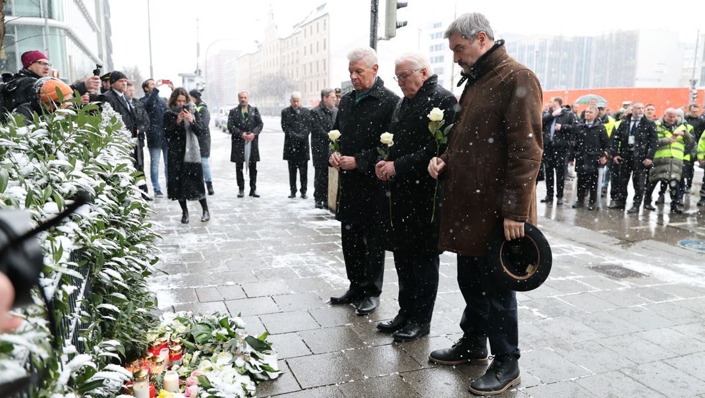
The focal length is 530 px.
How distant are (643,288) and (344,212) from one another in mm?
3232

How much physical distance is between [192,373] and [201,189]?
529 cm

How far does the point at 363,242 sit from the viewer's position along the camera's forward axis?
472cm

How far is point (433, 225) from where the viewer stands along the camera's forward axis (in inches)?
149

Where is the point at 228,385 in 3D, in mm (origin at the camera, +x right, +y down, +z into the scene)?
(-705, 1065, 3023)

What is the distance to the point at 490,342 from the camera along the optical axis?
10.8ft

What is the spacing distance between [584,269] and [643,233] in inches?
114

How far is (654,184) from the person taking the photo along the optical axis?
1041 cm

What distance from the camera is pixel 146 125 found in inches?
404

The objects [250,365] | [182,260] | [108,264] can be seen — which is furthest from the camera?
[182,260]

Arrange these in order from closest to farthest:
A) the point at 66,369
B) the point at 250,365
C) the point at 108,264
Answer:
the point at 66,369 → the point at 108,264 → the point at 250,365

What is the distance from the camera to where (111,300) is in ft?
9.30

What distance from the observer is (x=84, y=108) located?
11.8 ft

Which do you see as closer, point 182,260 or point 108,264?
point 108,264

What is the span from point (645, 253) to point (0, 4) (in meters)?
7.36

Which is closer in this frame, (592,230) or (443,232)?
(443,232)

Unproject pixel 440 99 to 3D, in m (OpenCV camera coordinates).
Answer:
(0.63, -0.71, 3.77)

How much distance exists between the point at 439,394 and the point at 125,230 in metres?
2.20

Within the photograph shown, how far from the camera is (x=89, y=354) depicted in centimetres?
215

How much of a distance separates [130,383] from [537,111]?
267cm

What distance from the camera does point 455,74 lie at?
74.4m

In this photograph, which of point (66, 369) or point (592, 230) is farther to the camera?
point (592, 230)

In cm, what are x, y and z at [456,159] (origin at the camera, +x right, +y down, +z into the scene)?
(64, -24, 326)
